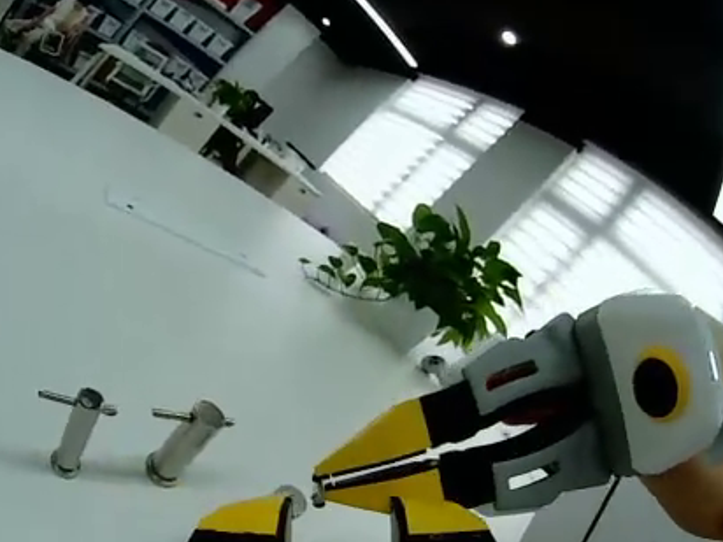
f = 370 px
Between the point at (415, 113) and the point at (292, 181), the more distant from the lens is the point at (415, 113).
The point at (229, 127) and the point at (206, 46) sit about 2.22m from each other.
When the point at (206, 46) and the point at (229, 127) are compared by camera distance, the farther is the point at (206, 46).
Looking through the camera, the point at (469, 320) is about 0.88m away.
